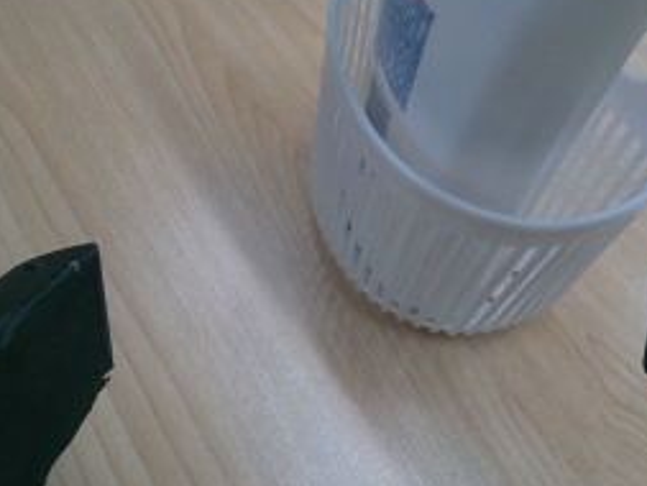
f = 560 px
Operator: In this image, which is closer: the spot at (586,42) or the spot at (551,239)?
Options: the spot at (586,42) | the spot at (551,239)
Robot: the spot at (586,42)
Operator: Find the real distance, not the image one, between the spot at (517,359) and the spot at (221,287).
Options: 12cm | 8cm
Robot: 12cm
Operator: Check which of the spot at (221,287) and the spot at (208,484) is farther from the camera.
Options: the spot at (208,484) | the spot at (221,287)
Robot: the spot at (221,287)
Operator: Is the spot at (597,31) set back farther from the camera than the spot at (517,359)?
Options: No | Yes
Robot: No
